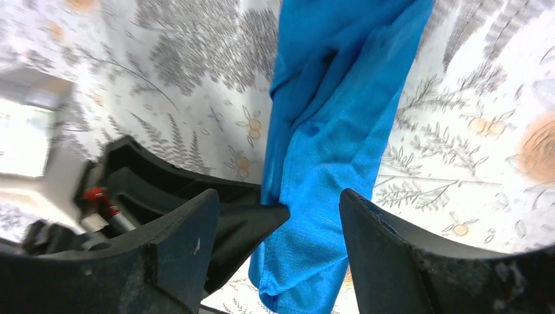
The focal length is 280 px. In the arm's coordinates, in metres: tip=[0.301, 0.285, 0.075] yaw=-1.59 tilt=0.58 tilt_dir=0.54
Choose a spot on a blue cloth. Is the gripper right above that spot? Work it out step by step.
Blue cloth: at (347, 44)
Going straight down, the gripper lands at: (304, 159)
Error right in the picture ≈ 0.023 m
Error up in the picture ≈ 0.073 m
Picture right, in the arm's axes = (cos(yaw), sin(yaw)) = (cos(-1.59), sin(-1.59)) = (-0.019, -1.000)
Picture up, in the arm's axes = (-sin(yaw), cos(yaw)) = (1.000, -0.019)
Move = error right · picture right + error up · picture up = 0.023 · (-0.019, -1.000) + 0.073 · (1.000, -0.019) = (0.073, -0.024) m
Target = tip + move = (0.301, 0.285) + (0.073, -0.024) = (0.374, 0.261) m
Length of the move = √(0.073² + (-0.024)²) = 0.077 m
Lined up (within 0.02 m)? 0.077 ≥ 0.02, so no
